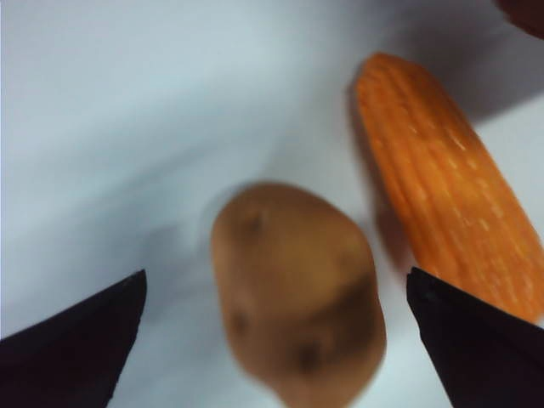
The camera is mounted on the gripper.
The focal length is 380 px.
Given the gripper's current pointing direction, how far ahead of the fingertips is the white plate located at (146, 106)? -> Approximately 10.7 cm.
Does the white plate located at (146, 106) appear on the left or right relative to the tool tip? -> Left, no doubt.
